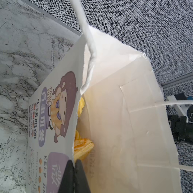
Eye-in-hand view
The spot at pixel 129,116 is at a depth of 200 millimetres.
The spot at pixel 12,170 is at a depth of 242 millimetres.
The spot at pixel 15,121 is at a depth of 270 millimetres.
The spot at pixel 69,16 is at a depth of 479 millimetres.
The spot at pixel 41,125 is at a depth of 179 millimetres.
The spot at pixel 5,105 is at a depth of 263 millimetres.
